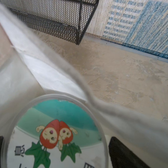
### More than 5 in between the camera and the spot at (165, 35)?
yes

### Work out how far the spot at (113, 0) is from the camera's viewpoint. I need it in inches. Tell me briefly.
The z-distance from the camera to the spot at (113, 0) is 11.2 in.

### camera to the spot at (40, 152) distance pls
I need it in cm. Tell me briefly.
The estimated depth of the spot at (40, 152) from the camera is 7.5 cm.

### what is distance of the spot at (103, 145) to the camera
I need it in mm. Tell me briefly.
Along the camera's viewing axis, the spot at (103, 145) is 89 mm out.

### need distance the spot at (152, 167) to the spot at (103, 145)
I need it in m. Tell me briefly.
Straight-line distance, the spot at (152, 167) to the spot at (103, 145): 0.218 m.

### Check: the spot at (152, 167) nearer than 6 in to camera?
no

